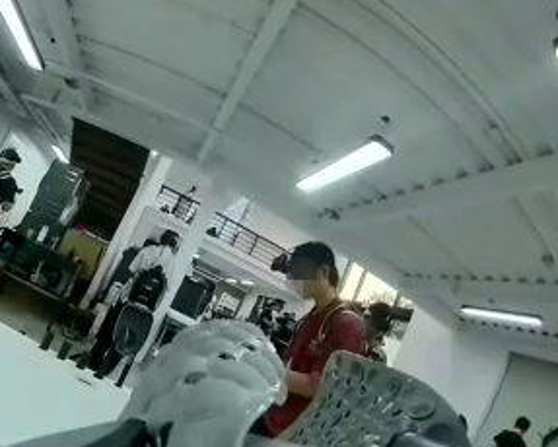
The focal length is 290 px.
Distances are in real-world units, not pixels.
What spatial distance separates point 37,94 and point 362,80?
3.698 meters

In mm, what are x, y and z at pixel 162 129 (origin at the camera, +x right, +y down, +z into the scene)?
(-1329, -1199, 3400)

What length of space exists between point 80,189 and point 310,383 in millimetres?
3634

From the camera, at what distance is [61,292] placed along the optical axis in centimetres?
260.5

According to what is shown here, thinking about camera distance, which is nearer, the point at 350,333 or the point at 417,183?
the point at 350,333

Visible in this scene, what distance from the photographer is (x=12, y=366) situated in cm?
74.3

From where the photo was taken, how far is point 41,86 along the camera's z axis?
282.3 centimetres

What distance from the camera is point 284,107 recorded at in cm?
255.1

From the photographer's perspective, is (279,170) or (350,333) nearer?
(350,333)

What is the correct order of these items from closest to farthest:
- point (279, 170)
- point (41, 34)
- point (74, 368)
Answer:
1. point (74, 368)
2. point (41, 34)
3. point (279, 170)

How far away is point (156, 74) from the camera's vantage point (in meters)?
2.501

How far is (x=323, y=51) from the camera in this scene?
192.8cm

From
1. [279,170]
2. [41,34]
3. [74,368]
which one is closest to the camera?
[74,368]

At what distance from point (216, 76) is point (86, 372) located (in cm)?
238.5

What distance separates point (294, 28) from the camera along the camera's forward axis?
1816mm

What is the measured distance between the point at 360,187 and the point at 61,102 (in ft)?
11.998

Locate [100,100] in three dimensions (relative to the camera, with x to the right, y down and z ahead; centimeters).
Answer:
(-200.6, -162.0, 308.1)

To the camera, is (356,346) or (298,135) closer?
(356,346)

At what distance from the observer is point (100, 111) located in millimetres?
3184

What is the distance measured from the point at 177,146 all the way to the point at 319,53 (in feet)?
7.097

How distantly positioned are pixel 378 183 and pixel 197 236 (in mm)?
2074

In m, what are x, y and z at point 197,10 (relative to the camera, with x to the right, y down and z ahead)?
(-0.418, -1.454, 1.806)

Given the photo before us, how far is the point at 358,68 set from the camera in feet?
6.463
